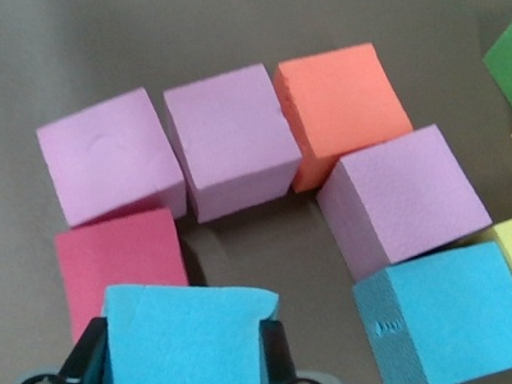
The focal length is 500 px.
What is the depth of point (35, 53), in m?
0.352
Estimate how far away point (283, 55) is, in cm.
35.7
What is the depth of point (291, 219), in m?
0.313
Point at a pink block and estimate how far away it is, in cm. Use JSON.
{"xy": [112, 161], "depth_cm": 25.8}
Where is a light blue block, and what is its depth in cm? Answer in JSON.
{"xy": [447, 319], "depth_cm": 23.5}
